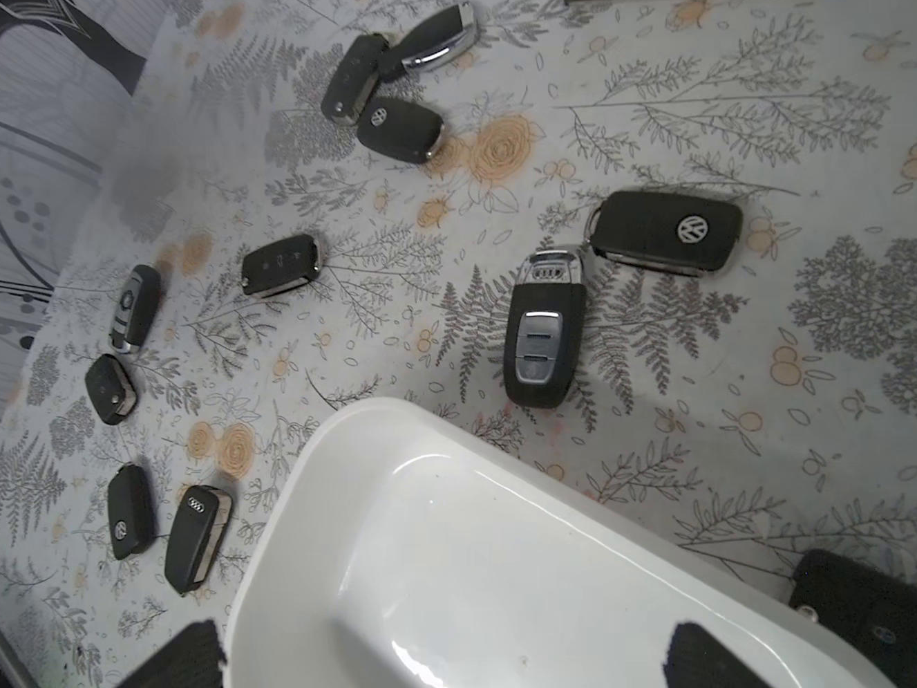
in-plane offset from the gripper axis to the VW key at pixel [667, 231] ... right 11 centimeters; up 5 centimeters
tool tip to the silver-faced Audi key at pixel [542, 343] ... 17 centimeters
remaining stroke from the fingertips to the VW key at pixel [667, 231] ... 17 centimeters
